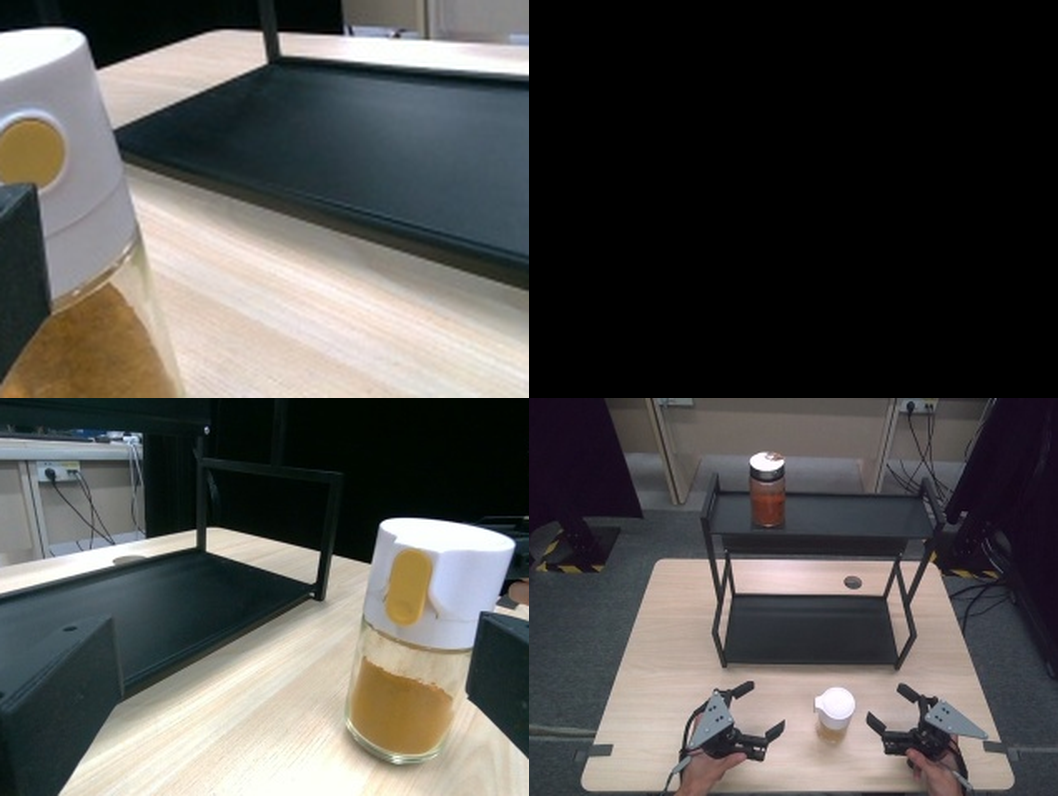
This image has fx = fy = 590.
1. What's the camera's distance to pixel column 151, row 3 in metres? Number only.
1.623
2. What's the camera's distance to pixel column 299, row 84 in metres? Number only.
0.492
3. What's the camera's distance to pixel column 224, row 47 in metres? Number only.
0.692
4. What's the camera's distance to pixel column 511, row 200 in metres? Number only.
0.287
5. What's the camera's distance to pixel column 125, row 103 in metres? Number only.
0.538
